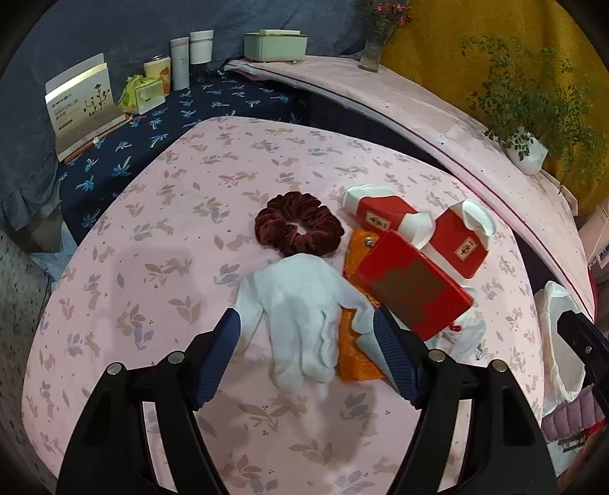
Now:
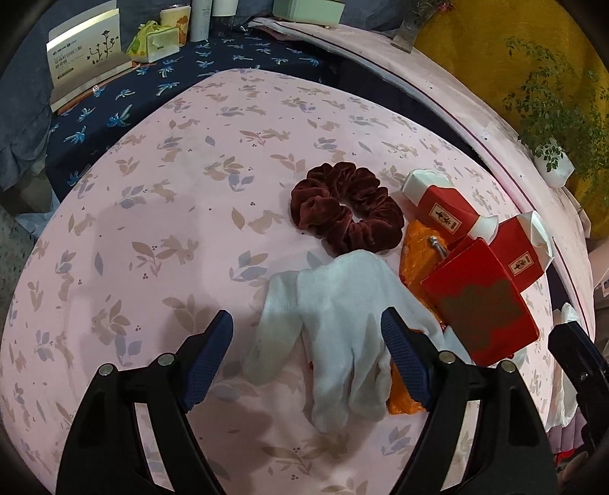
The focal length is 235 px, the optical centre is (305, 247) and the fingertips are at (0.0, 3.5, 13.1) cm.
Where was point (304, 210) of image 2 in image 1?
[262, 231]
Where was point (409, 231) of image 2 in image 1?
[352, 237]
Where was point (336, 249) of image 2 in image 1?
[287, 255]
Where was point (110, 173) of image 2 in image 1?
[122, 215]
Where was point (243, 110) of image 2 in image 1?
[220, 158]
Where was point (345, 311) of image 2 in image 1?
[290, 297]
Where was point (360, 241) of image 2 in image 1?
[303, 247]
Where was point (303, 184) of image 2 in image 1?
[263, 212]
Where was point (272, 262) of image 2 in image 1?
[243, 270]
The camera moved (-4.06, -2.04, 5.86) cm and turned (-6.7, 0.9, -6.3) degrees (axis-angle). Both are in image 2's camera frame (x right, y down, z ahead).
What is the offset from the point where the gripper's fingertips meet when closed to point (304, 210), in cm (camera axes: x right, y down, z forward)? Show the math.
Match in image 1: (262, 231)
Lens distortion: small
Corrected for the turn = (262, 231) rotated by (6.7, -0.9, 6.3) degrees = (261, 198)
Parallax in x = 261 − 304 = -43 px
Pixels from centre = 261 − 305 = -44 px
Depth = (focal length × move right − pixels from centre × move ahead) / parallax = (235 × (-4.06) − (-44) × 5.86) / (-43) = (-954.1 − (-257.84)) / (-43) = -696.26 / (-43) = 16.2 cm
Right of the camera = (x − centre x) × depth / focal length = (304 − 305) × 16.2 / 235 = -0.1 cm
Down from the camera = (y − centre y) × depth / focal length = (210 − 247) × 16.2 / 235 = -2.6 cm
Offset = (right, down, depth) − fingertips = (-0.1, -2.6, 16.2) − (0.0, 3.5, 13.1) = (-0.1, -6.1, 3.1) cm
Between the fingers? no
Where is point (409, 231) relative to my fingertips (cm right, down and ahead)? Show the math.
Match in image 1: (352, 237)
Lens distortion: too large to triangulate
Depth ≈ 18.5 cm
Right of the camera ≈ 8.8 cm
Down from the camera ≈ -1.3 cm
Offset = (right, down, depth) − fingertips = (8.8, -1.3, 18.5) − (0.0, 3.5, 13.1) = (8.8, -4.8, 5.4) cm
Between the fingers? no
